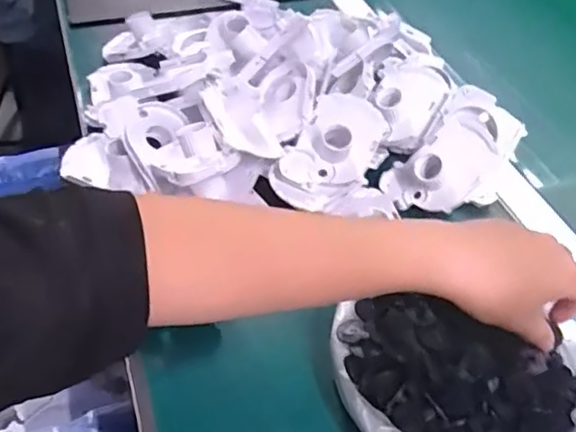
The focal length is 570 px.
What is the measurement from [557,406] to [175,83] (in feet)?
1.402

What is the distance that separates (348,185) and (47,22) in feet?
3.025

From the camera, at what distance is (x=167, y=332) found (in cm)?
42.7

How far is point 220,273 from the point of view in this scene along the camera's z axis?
1.032 feet

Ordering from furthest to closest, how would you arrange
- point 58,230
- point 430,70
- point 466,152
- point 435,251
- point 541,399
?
point 430,70 → point 466,152 → point 541,399 → point 435,251 → point 58,230

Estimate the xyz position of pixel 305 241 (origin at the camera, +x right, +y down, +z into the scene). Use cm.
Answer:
(1.0, 1.4, 31.1)

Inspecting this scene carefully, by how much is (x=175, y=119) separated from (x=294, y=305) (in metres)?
0.261

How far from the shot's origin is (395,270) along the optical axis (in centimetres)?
30.9

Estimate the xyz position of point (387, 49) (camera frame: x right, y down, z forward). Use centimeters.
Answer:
(10.4, -17.4, 59.0)

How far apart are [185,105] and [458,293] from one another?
1.065 ft

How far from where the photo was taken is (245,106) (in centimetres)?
49.5

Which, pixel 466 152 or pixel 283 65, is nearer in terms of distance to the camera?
pixel 466 152

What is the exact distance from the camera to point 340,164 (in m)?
0.485

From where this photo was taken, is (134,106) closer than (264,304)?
No

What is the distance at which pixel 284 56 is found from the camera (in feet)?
1.861

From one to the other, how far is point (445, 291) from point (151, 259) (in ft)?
0.527

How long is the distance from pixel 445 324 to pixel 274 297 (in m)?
0.124

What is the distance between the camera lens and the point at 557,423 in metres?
0.357

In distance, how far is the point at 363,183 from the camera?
49.8 cm

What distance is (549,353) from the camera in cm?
36.8

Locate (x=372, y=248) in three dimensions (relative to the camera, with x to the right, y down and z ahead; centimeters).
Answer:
(4.6, 1.8, 30.8)

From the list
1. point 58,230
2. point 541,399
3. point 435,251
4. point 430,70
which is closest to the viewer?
point 58,230

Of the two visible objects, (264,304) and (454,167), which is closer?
(264,304)
